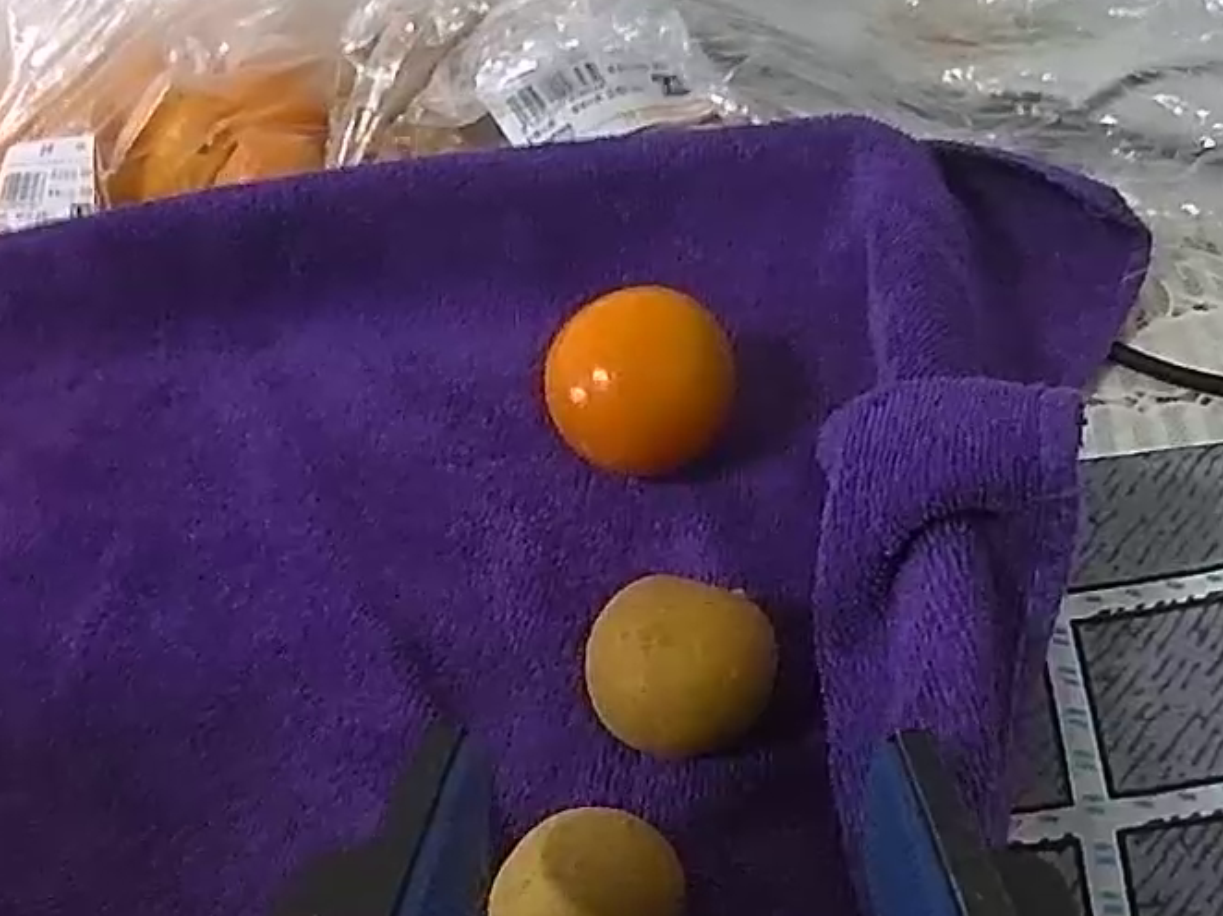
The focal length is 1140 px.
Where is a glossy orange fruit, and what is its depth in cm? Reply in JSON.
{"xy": [638, 375], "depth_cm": 19.2}
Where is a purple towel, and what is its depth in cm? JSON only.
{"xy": [217, 501], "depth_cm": 22.0}
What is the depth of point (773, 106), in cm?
25.8
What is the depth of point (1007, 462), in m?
0.141
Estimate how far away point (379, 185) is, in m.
0.243
